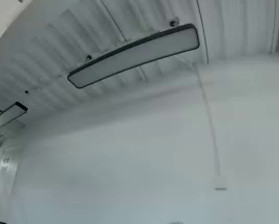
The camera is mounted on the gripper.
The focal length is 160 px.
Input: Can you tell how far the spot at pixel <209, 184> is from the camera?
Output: around 1.04 m
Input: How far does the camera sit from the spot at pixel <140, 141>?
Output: around 1.50 m
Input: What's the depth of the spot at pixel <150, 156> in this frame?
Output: around 1.36 m
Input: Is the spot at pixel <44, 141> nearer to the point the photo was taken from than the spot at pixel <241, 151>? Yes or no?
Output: no
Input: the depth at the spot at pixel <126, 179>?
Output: around 1.30 m
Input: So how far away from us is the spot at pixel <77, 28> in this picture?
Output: around 1.45 m
